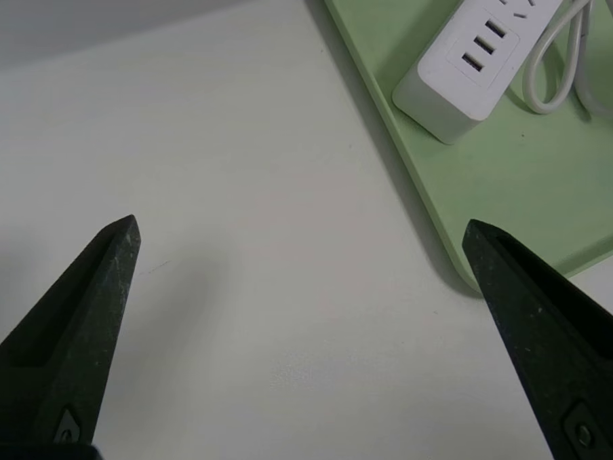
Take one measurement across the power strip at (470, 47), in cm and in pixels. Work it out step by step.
Real size ≈ 4.8 cm
Edges: (443, 26), (512, 79)
Size in the image = √((512 - 443)² + (79 - 26)²) = 87 px
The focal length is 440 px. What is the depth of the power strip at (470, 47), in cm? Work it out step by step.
Distance from the camera = focal length × real size / size in the image = 440 × 4.8 / 87 = 24.3 cm
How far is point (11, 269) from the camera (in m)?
0.21
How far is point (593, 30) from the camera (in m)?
0.30
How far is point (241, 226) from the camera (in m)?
0.23
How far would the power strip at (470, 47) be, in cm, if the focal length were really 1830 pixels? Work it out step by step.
Distance from the camera = focal length × real size / size in the image = 1830 × 4.8 / 87 = 101.0 cm
